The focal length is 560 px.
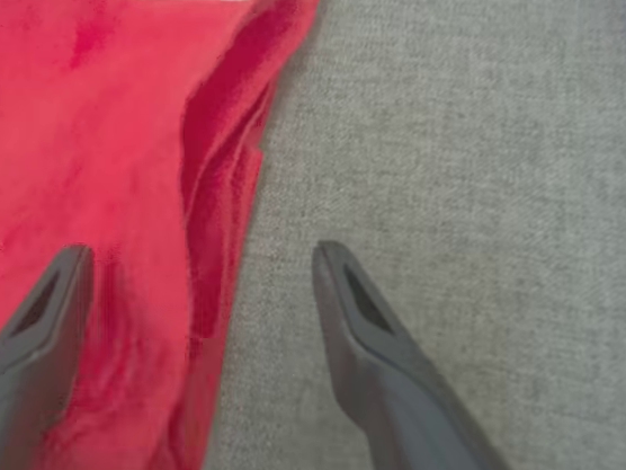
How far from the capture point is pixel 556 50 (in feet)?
0.47

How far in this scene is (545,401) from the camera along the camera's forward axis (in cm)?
11.2

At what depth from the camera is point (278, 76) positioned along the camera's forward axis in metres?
0.14

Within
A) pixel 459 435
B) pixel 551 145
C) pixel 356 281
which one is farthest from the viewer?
pixel 551 145

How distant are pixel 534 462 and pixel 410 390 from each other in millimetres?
43

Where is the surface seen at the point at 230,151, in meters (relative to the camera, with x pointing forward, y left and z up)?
(0.131, 0.020, 0.020)

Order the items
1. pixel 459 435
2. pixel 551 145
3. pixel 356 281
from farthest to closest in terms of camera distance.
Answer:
pixel 551 145 → pixel 356 281 → pixel 459 435

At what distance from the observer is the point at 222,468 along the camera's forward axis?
10.8 cm

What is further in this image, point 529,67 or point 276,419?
point 529,67

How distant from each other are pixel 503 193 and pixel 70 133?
0.339 feet

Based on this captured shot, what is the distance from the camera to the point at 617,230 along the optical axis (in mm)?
125

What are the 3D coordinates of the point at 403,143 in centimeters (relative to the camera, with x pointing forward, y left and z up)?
(13.5, -2.1, 2.1)

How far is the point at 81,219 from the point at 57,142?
0.02m

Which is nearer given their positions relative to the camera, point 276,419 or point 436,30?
point 276,419

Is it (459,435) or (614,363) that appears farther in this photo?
(614,363)

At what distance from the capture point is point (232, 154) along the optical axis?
0.13 m

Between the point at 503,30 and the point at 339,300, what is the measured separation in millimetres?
90

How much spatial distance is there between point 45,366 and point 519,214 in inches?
3.93

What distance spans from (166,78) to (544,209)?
0.09 metres

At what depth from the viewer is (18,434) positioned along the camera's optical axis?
0.223 feet

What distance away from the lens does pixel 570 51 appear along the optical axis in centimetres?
14.4

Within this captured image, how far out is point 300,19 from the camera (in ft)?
0.47

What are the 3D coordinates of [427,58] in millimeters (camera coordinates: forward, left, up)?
(145, -28, 44)
